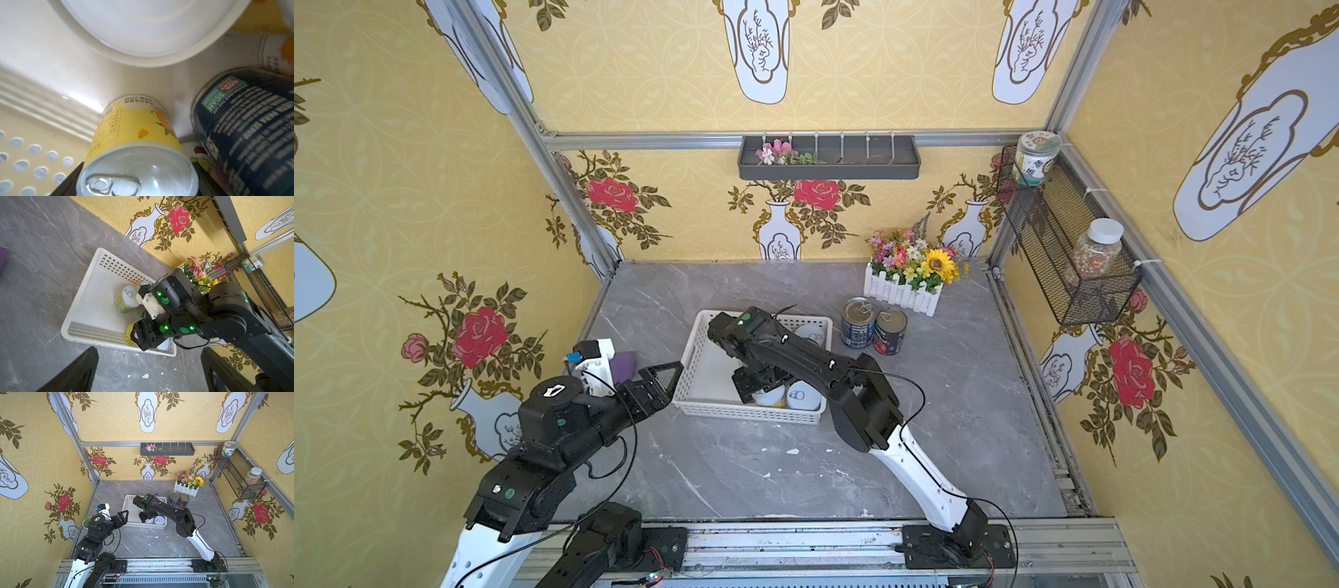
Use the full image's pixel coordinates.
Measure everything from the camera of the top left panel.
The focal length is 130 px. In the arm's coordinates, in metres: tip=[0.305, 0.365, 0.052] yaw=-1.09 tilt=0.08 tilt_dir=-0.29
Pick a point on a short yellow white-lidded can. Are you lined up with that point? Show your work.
Short yellow white-lidded can: pixel (134, 131)
Spot straight below the gripper: (137, 168)
Offset right in the image ≈ -0.003 m
Offset up in the image ≈ 0.036 m
Image right, in the arm's axes = (cos(yaw), sin(yaw)) = (cos(-1.09), sin(-1.09)) = (0.462, -0.887)
Image up, in the arm's axes = (-sin(yaw), cos(yaw)) = (0.887, 0.462)
Move = offset right × image right + offset up × image up = -0.003 × (0.462, -0.887) + 0.036 × (0.887, 0.462) = (0.031, 0.019) m
New position = tip + move = (0.305, 0.365) + (0.031, 0.019) = (0.336, 0.384) m
Length of the move = √(0.031² + 0.019²) = 0.036 m
Lined up (within 0.02 m)? 0.036 ≥ 0.02, so no
